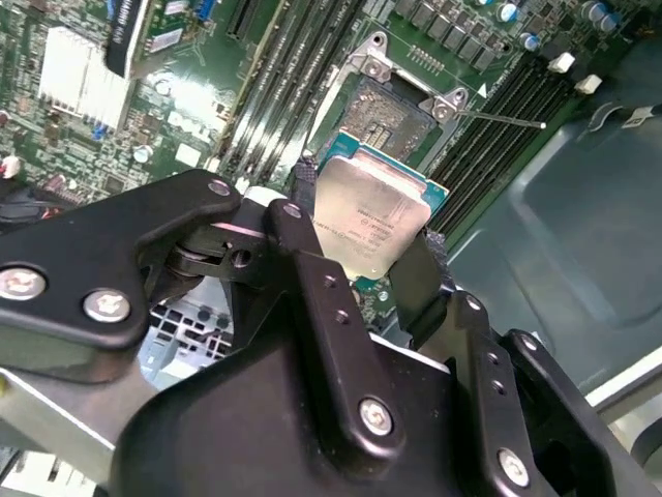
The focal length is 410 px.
Operator: How far is the cpu at <374, 202> from point <359, 79> (centimetres)? Leave out the unit. Answer 'none' if you can't see it.
Robot: 11.6
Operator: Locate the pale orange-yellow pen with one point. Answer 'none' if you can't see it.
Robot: none
Operator: please estimate depth for the open socket
(Unit: centimetres) Leave out the unit. Answer 'none' if you can't see it.
Robot: 23.6
Operator: Are the camera and point <82, 84> less than 50 centimetres apart? Answer yes or no.
Robot: yes
